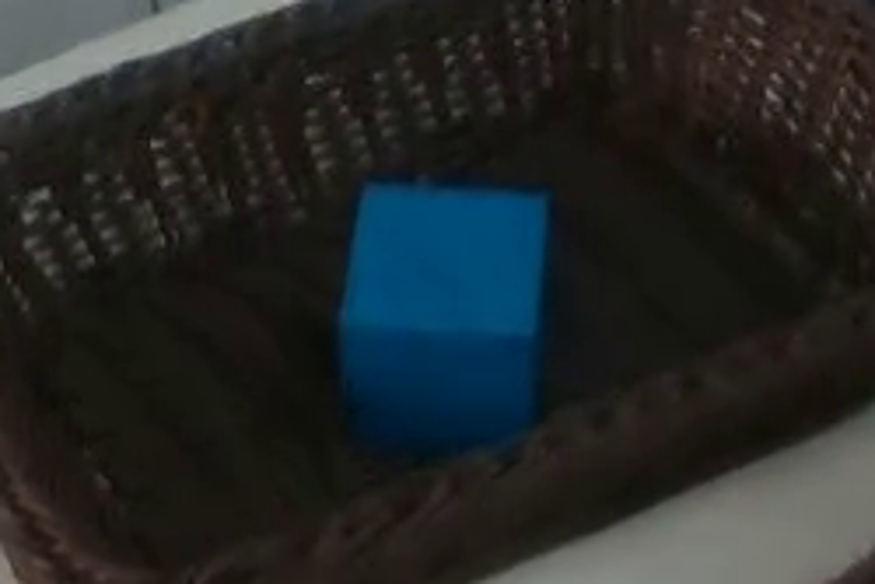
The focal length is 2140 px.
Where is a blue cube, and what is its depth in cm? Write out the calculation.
Pixel: (449, 260)
Edges: (340, 317), (540, 325)
Size in pixels = √((540 − 340)² + (325 − 317)²) = 200 px
Physical size ≈ 5.0 cm
Distance from the camera = focal length × physical size ÷ size in pixels = 2140 × 5.0 ÷ 200 = 53.5 cm
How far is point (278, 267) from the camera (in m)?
0.631
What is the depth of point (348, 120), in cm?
64.0
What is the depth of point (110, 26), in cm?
78.4
